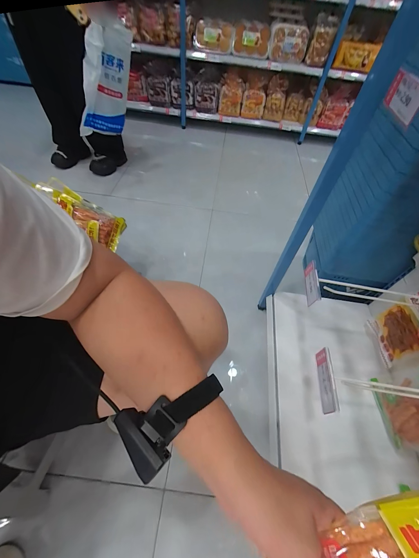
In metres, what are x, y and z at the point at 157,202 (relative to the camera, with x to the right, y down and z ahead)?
(-0.300, -0.440, 1.315)

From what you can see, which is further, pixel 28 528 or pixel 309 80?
pixel 309 80

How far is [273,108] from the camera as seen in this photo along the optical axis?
180.5cm

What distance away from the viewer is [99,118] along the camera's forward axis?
39.32 inches

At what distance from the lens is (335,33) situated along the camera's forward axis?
1.455m

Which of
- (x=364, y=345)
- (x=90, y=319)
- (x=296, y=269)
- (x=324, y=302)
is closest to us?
(x=90, y=319)

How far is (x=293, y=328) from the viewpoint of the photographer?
2.504ft

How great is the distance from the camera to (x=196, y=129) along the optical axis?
71.96 inches

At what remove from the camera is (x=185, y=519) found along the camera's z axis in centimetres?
56.2

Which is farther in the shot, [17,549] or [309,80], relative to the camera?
[309,80]

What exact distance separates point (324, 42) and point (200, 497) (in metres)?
2.413

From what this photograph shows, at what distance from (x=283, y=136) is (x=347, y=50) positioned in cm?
57.4

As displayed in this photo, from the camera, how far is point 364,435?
1.899 ft

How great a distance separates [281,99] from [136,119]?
1134 mm

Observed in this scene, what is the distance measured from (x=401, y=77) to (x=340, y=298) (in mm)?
660

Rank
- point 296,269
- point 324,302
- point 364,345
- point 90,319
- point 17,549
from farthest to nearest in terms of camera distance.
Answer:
point 296,269, point 324,302, point 364,345, point 17,549, point 90,319

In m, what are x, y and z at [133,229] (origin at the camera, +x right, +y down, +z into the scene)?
(-0.419, -0.274, 1.265)

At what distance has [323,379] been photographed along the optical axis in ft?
1.269

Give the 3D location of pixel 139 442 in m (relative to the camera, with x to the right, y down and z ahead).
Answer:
(-0.073, 0.169, 0.237)

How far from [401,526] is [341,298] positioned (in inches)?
28.01

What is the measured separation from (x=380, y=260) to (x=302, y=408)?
49.2cm

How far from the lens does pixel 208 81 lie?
1602 millimetres

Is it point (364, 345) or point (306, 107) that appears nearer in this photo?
point (364, 345)
